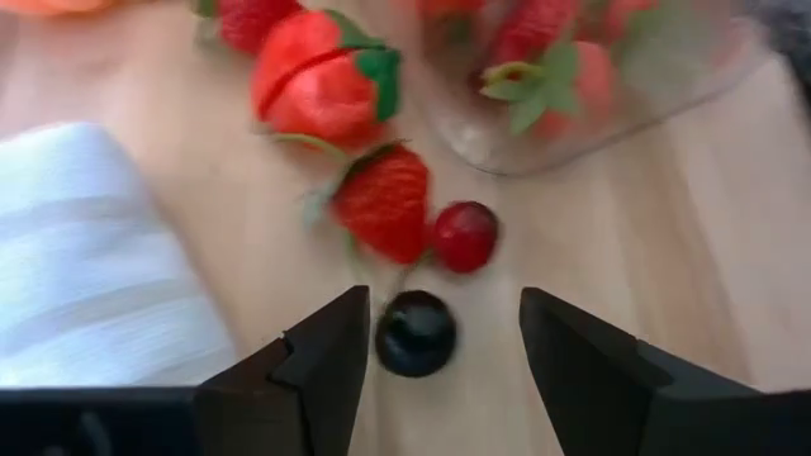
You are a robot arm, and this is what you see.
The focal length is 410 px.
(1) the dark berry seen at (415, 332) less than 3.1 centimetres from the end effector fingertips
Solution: yep
